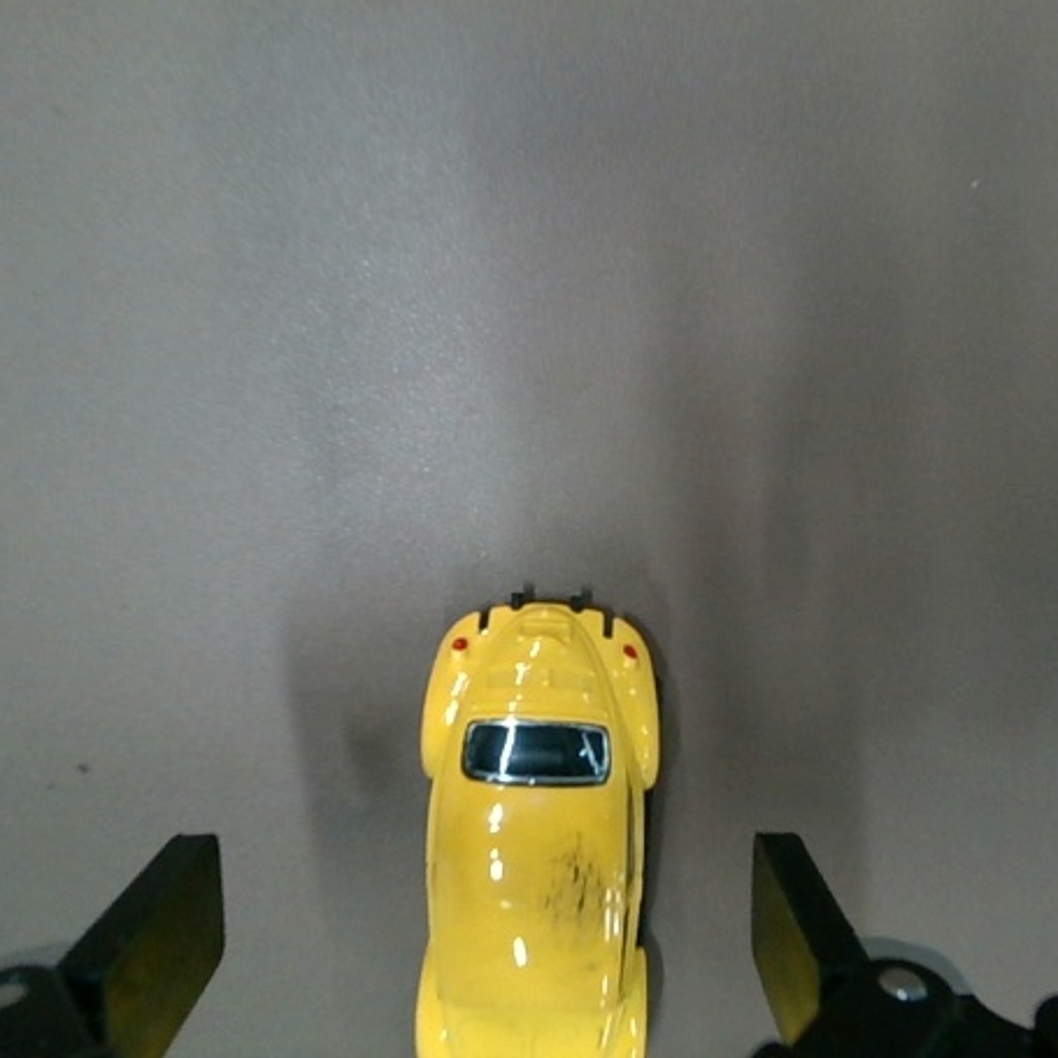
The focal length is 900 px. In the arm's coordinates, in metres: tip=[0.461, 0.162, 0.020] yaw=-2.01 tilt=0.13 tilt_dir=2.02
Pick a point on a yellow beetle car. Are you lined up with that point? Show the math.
Yellow beetle car: pixel (542, 696)
Where the gripper would land: (490, 850)
Error right in the image ≈ 0.010 m
Error up in the image ≈ 0.030 m
Image right, in the arm's axes = (cos(yaw), sin(yaw)) = (cos(-2.01), sin(-2.01)) = (-0.425, -0.905)
Image up, in the arm's axes = (-sin(yaw), cos(yaw)) = (0.905, -0.425)
Move = error right · image right + error up · image up = 0.010 · (-0.425, -0.905) + 0.030 · (0.905, -0.425) = (0.023, -0.022) m
Goal = tip + move = (0.461, 0.162) + (0.023, -0.022) = (0.484, 0.140) m
Length of the move = √(0.023² + (-0.022)²) = 0.032 m
Lined up (within 0.02 m)? 0.032 ≥ 0.02, so no
